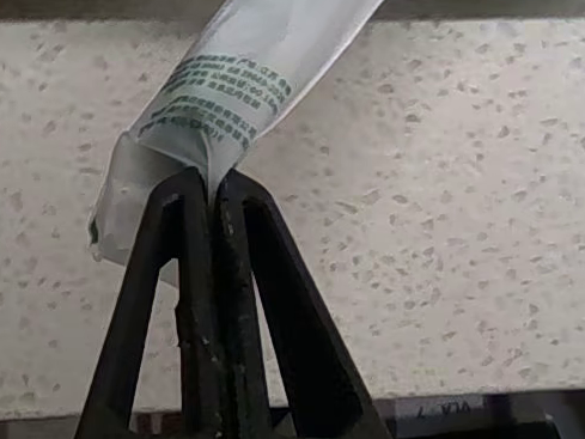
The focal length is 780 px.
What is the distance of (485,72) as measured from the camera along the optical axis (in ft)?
0.855

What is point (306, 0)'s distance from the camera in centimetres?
14.1

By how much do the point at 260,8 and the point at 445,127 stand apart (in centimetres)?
13.2

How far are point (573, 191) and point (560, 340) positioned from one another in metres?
0.047

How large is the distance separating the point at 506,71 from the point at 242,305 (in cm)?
18.4

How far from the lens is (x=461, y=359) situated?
0.854ft

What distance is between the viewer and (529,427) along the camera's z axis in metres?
0.979

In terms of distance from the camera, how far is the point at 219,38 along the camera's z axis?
0.134 metres

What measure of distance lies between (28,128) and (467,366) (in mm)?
157

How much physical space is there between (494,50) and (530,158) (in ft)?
0.117

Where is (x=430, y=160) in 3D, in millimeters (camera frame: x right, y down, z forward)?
(41, -18, 257)

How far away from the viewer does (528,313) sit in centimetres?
26.5

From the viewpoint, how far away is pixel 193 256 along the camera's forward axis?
0.349 ft

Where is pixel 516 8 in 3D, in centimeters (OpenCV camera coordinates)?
(6.8, -6.6, 26.3)

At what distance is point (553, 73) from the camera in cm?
26.6

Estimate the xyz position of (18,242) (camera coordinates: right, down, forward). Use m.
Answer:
(-0.083, 0.007, 0.227)

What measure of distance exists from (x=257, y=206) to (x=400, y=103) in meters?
0.144

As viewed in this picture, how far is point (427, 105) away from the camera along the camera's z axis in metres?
0.257
